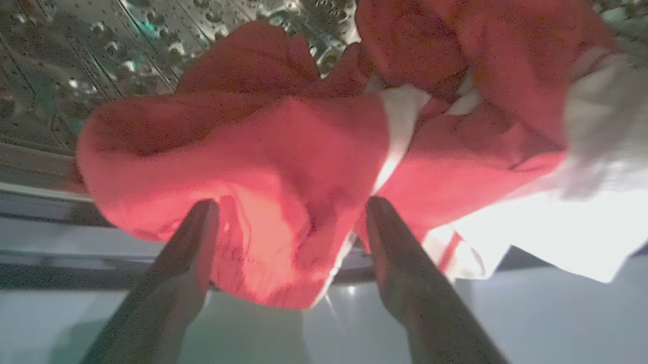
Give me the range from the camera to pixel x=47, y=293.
140 mm
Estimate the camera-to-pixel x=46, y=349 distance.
132 mm
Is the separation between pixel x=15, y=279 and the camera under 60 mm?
No
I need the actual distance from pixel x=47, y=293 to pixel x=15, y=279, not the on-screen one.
13 mm
